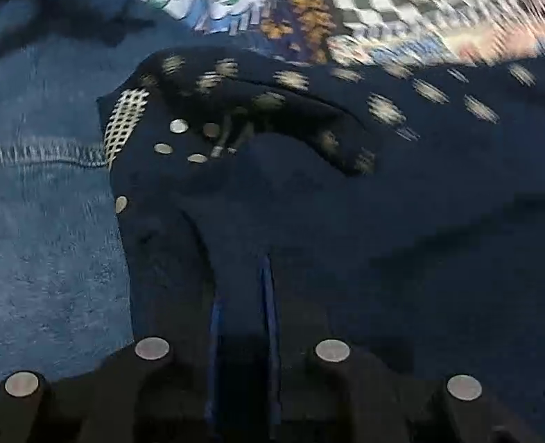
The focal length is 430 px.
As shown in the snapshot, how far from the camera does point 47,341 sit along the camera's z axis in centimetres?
15.0

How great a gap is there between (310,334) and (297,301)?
0.034ft

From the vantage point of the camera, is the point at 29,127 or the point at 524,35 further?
the point at 524,35

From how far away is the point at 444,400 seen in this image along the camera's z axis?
6.9cm

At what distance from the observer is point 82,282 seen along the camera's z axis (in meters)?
0.17

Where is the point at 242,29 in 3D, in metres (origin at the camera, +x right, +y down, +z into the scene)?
(-0.021, -0.139, 0.288)

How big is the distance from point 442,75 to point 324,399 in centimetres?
14.3

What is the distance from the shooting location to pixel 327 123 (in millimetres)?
156

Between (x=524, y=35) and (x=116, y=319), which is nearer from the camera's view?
(x=116, y=319)

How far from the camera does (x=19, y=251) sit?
16.2cm

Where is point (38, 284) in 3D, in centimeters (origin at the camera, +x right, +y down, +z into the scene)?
(-9.7, 2.9, 15.9)

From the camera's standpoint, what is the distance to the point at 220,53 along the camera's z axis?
0.560 feet

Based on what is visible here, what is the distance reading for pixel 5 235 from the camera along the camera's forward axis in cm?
16.2

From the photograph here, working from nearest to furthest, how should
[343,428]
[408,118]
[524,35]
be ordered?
[343,428] → [408,118] → [524,35]

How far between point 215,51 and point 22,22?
4.74 inches

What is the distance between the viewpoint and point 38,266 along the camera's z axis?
163 mm

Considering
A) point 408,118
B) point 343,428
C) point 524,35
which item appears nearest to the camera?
point 343,428

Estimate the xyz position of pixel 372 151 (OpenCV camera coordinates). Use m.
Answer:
(0.035, -0.024, 0.145)

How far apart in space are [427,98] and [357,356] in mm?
113

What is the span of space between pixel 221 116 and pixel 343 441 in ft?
0.48

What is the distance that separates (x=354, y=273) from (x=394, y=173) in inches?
1.48

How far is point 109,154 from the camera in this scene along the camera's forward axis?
0.20 metres

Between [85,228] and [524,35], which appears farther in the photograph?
[524,35]
